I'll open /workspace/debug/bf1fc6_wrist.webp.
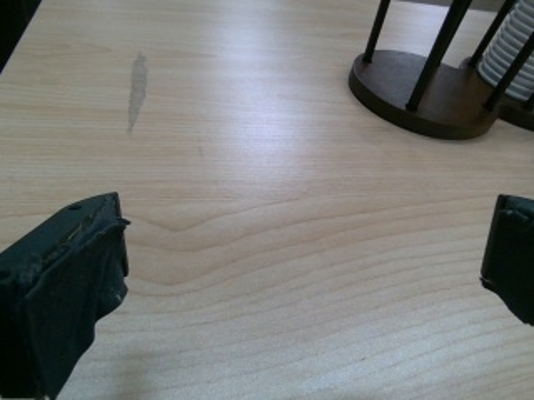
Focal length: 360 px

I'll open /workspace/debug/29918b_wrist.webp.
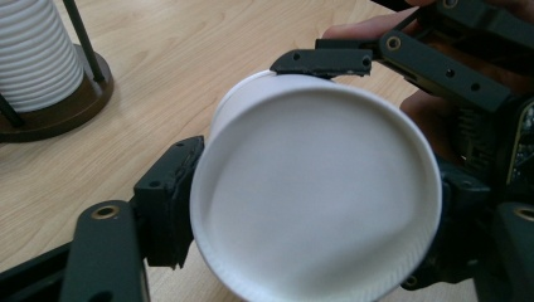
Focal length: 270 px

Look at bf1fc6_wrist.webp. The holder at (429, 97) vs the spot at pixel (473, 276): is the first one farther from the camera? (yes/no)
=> yes
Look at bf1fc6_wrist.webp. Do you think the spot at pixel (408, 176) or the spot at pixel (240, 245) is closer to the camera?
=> the spot at pixel (240, 245)
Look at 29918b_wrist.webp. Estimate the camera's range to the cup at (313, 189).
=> around 7.3 cm
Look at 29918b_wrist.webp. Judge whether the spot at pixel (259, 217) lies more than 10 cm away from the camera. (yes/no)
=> no
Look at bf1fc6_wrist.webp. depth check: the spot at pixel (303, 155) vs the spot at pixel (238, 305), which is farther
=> the spot at pixel (303, 155)
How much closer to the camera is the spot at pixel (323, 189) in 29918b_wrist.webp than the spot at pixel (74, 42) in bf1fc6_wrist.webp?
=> 17.1 cm
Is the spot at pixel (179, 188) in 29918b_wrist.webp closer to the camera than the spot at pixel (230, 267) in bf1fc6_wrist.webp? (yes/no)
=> yes
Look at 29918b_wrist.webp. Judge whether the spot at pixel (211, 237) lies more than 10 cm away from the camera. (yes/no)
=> no
